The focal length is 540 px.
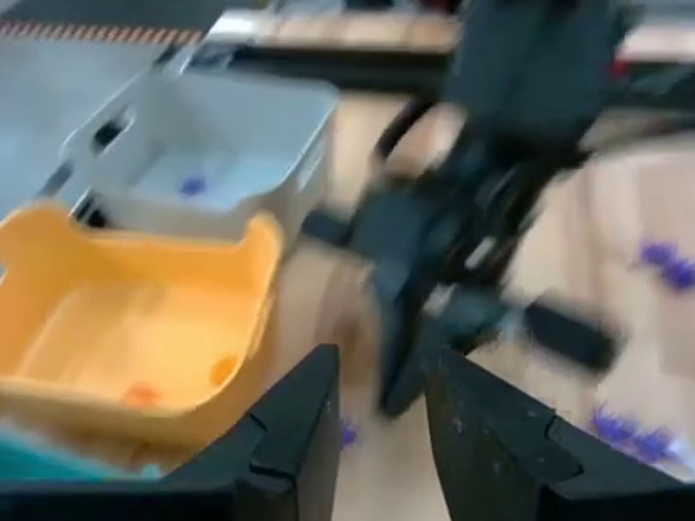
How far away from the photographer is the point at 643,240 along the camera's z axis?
425 millimetres

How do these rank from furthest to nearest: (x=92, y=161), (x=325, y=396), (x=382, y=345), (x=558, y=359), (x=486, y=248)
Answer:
(x=92, y=161) > (x=382, y=345) > (x=486, y=248) > (x=558, y=359) > (x=325, y=396)

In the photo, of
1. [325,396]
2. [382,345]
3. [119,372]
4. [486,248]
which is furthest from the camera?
[119,372]

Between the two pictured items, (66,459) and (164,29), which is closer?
(66,459)

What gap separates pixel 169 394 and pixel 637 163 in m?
0.434

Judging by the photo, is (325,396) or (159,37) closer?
(325,396)

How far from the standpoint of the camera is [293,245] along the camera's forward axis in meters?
0.435

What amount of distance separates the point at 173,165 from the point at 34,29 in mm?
2875

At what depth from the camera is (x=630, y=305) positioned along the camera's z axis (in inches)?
15.21

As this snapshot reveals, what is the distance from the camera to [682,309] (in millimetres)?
381

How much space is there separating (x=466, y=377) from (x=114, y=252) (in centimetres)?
36.5

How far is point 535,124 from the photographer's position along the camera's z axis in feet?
0.721

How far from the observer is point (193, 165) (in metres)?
0.521

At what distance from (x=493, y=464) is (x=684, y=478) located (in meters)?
0.302

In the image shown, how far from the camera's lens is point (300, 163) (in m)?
0.391

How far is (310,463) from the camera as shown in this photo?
0.064 meters

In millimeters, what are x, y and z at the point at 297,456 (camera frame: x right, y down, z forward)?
(-6, 23, 62)

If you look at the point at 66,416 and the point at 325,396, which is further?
the point at 66,416

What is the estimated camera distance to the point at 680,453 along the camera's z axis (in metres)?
0.312

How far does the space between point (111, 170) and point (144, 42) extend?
7.893ft

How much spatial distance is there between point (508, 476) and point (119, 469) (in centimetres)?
32.1

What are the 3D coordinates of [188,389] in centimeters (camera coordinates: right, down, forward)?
(-10.6, 8.6, 35.7)

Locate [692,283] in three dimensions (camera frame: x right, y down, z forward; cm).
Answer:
(24.9, 1.7, 39.4)
